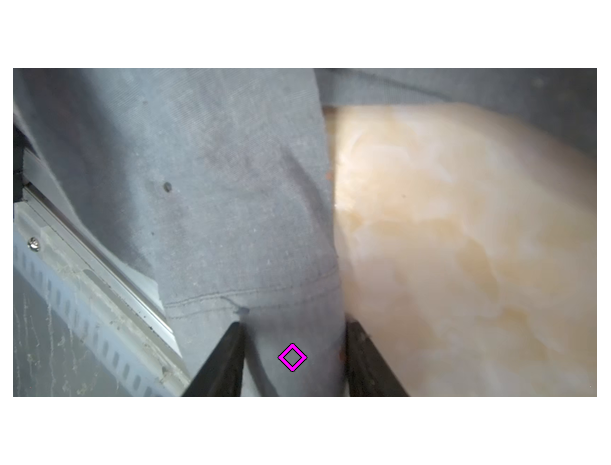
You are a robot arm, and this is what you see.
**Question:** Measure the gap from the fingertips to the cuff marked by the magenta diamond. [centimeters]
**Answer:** 0.7

